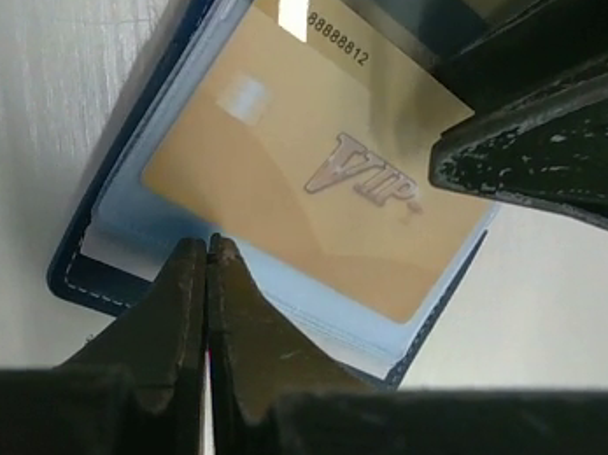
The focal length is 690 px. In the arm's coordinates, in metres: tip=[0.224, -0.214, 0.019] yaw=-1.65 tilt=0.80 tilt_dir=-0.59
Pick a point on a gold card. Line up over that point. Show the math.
Gold card: pixel (296, 147)
Going straight down, the gripper lands at: (192, 245)
Offset right in the image ≈ 0.019 m
Offset up in the image ≈ 0.023 m
Image right, in the arm's axes = (cos(yaw), sin(yaw)) = (cos(-1.65), sin(-1.65)) = (-0.079, -0.997)
Image up, in the arm's axes = (-sin(yaw), cos(yaw)) = (0.997, -0.079)
Move = offset right * image right + offset up * image up = 0.019 * (-0.079, -0.997) + 0.023 * (0.997, -0.079) = (0.021, -0.021) m
Target = tip + move = (0.224, -0.214) + (0.021, -0.021) = (0.245, -0.235) m
Length of the move = sqrt(0.021^2 + (-0.021)^2) = 0.030 m
Lined up to begin with (within 0.02 m)? 0.030 >= 0.02, so no
